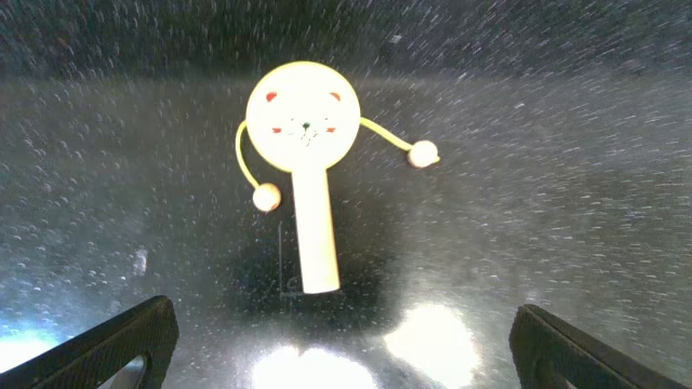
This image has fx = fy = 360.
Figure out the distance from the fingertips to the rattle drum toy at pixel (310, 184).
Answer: Approximately 6.0cm.
